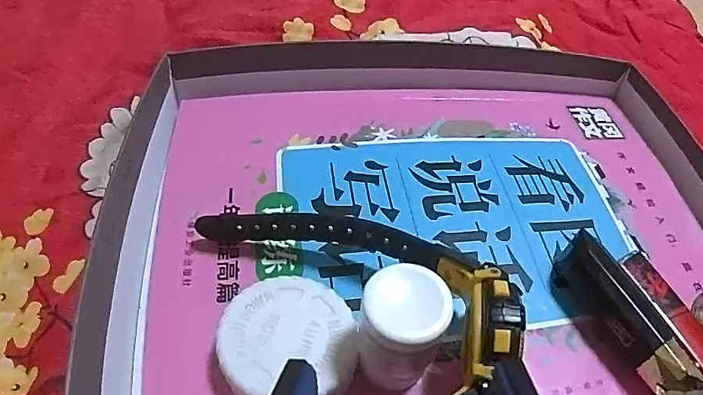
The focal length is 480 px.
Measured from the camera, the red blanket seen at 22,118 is 22.0 cm away.
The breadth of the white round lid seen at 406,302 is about 2.6 cm.
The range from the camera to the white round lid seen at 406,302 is 13.9 cm.
